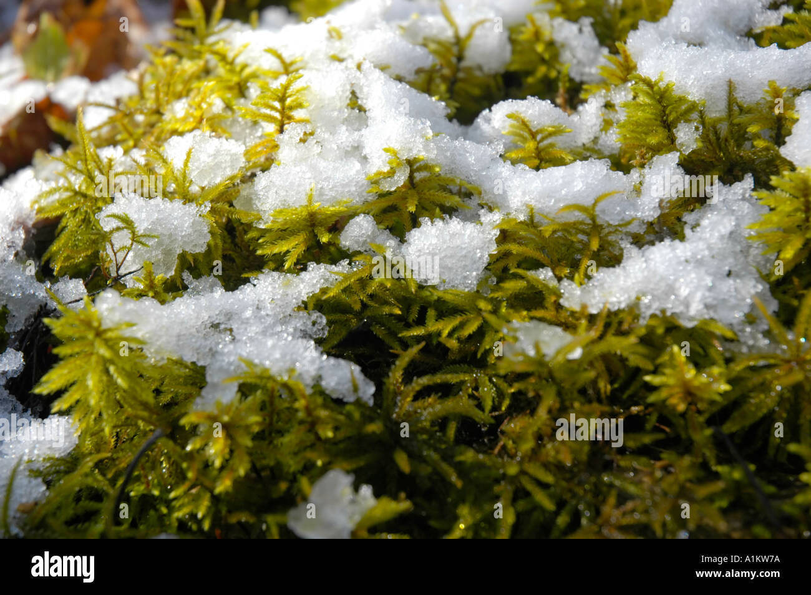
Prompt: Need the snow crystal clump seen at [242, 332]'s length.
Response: 5 cm.

